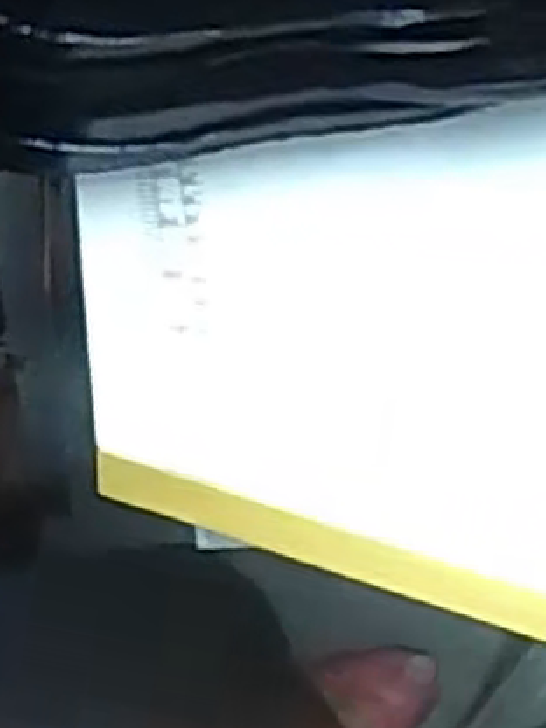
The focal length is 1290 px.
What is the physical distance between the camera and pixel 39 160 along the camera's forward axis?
0.496m

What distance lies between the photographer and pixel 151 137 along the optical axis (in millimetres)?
488

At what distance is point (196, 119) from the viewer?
19.23 inches

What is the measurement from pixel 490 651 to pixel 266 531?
0.456m

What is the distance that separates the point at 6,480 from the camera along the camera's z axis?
114.3 cm

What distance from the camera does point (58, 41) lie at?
454 millimetres

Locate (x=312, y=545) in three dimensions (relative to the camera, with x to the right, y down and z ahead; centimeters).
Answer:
(1.4, 6.5, 46.6)

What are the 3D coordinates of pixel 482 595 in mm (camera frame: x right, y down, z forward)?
(73, 82, 459)

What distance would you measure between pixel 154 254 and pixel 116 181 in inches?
1.60

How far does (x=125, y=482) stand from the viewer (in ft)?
1.556

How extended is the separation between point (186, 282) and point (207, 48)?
0.090 m

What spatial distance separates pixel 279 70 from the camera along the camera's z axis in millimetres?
493

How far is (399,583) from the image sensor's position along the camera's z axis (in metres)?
0.470

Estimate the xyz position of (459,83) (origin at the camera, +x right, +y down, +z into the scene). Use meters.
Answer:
(0.070, -0.106, 0.519)

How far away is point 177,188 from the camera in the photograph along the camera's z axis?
543 millimetres
